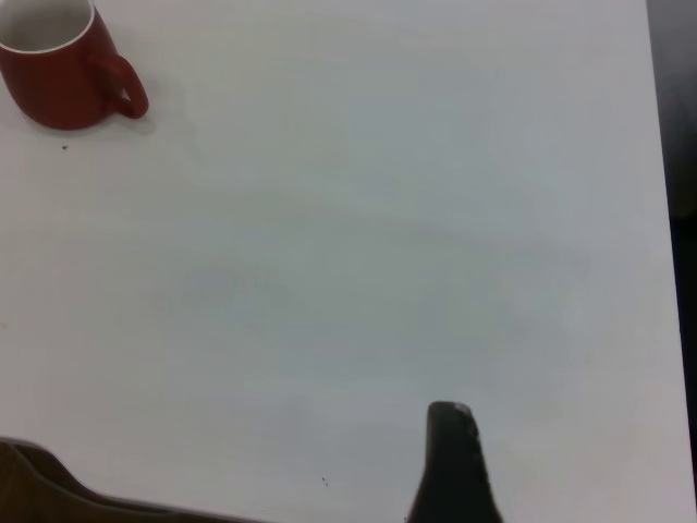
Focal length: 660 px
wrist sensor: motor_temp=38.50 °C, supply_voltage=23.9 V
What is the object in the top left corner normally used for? It is normally used for holding drinks such as coffee or tea.
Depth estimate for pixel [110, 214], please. 0.546 m.
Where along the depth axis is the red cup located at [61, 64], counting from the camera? 0.510 m.
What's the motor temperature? 38.50 °C
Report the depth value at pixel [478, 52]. 0.653 m.
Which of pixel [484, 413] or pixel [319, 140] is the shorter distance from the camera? Pixel [484, 413].
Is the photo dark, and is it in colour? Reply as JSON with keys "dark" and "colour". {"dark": false, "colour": true}
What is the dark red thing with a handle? A mug
